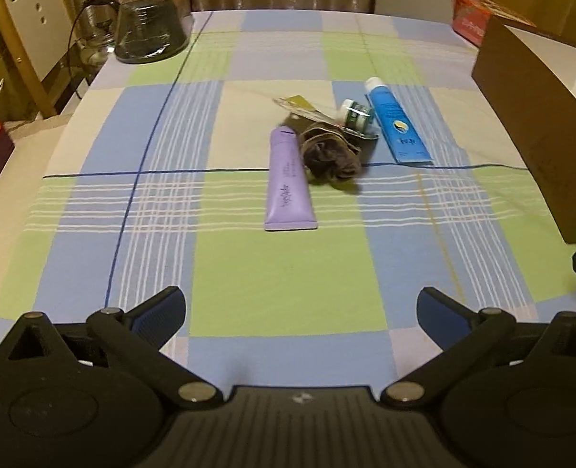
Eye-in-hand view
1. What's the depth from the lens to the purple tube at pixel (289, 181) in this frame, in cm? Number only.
30.9
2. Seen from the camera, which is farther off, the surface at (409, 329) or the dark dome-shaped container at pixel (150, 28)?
dark dome-shaped container at pixel (150, 28)
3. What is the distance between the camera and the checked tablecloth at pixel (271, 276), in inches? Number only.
10.8
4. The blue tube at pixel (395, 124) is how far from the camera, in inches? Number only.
14.3
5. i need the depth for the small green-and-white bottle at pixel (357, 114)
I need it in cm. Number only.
34.2
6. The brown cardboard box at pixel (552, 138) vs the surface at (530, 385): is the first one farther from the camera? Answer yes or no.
yes
